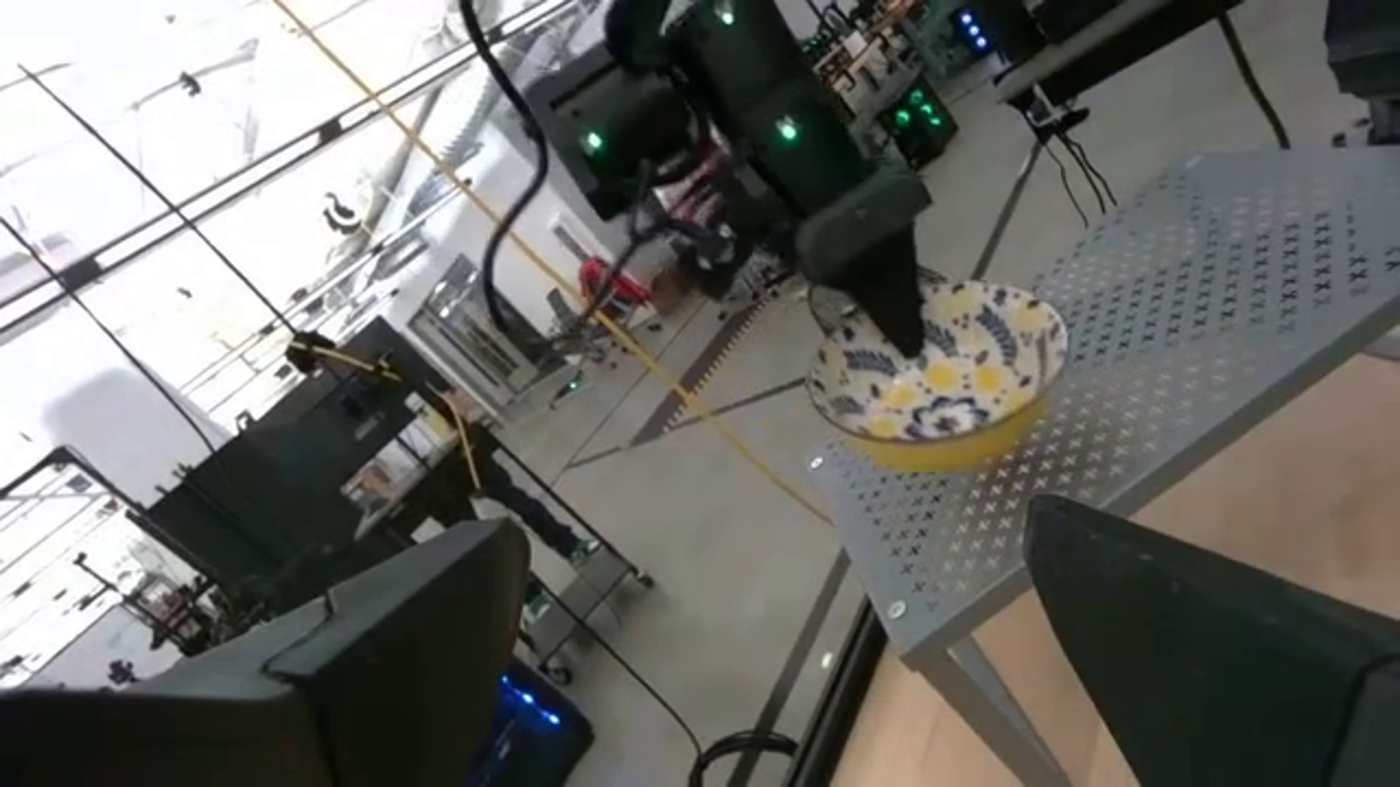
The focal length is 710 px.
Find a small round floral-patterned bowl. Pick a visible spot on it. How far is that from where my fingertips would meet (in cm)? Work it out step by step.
Where the fingertips would meet: pixel (771, 524), depth ≈ 11.0 cm
Small round floral-patterned bowl: pixel (935, 412), depth ≈ 36.1 cm
Ahead = object depth − fingertip depth = 36.1 − 11.0 = 25.1 cm
Right of the fingertips ≈ 10.7 cm
Down from the fingertips ≈ -1.3 cm
Total distance = √(ahead² + right² + down²) = √(25.1² + 10.7² + (-1.3)²) = 27.3 cm
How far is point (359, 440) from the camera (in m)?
2.65
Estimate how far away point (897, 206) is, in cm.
28.7
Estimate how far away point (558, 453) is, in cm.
493.2
